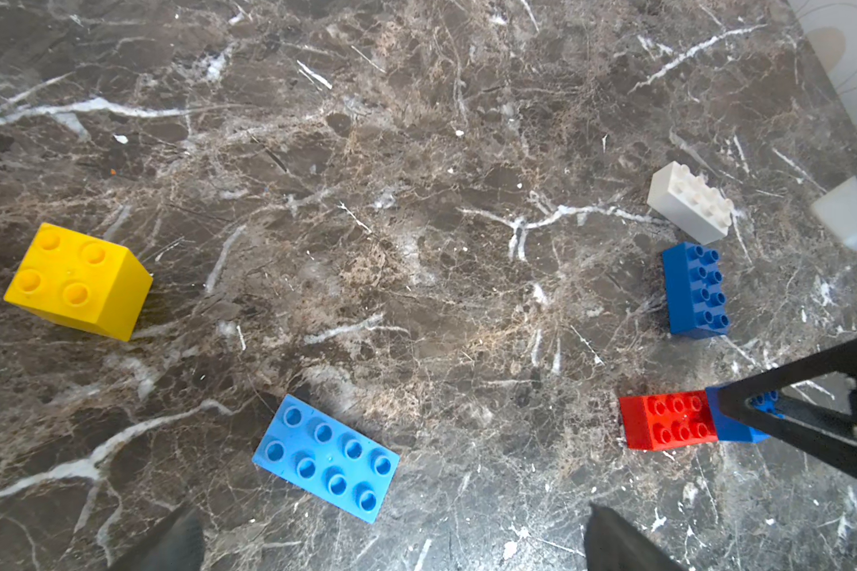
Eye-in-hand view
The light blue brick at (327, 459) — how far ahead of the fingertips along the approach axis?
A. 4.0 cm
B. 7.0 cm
B
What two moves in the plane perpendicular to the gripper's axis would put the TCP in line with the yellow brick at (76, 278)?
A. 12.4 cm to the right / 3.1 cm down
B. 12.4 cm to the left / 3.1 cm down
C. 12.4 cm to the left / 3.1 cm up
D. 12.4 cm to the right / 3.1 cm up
C
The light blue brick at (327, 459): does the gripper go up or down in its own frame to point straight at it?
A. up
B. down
B
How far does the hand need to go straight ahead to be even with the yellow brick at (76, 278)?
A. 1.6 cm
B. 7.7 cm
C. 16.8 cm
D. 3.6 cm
B
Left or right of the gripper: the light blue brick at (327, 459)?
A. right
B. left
B
